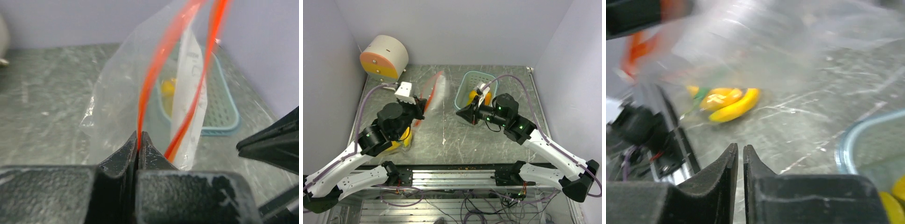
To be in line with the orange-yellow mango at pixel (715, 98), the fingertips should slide eighty-one millimetres left.
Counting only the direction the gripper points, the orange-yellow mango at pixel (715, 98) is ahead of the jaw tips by two hundred eighty-two millimetres.
